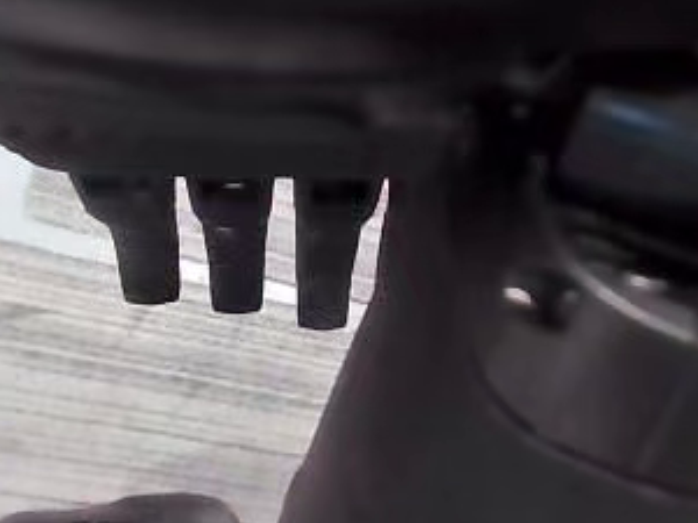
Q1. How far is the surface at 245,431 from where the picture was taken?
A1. Roughly 0.635 m

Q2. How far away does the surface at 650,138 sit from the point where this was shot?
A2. Roughly 0.052 m

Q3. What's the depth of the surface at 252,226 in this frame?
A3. Roughly 0.148 m

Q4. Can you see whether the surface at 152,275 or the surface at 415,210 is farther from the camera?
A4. The surface at 152,275

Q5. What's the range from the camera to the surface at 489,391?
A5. Roughly 0.063 m

